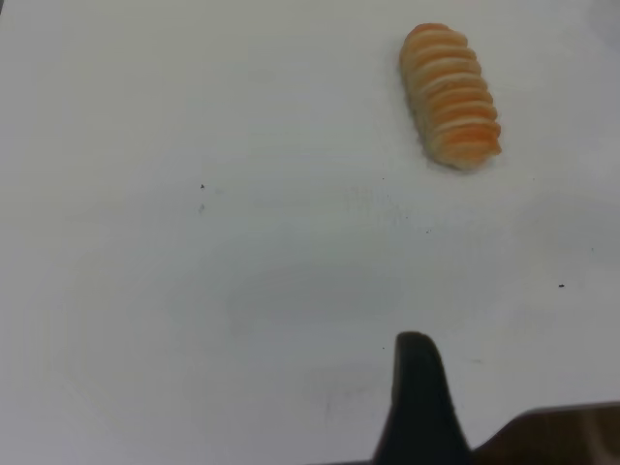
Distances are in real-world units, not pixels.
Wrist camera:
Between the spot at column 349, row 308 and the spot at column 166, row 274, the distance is 14.6 centimeters.
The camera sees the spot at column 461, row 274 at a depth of 46.2 centimeters.
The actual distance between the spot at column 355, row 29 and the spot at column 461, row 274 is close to 27.2 centimeters.
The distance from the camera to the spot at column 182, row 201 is 49.8 centimeters.
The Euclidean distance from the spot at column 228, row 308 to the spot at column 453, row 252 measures 18.2 centimeters.
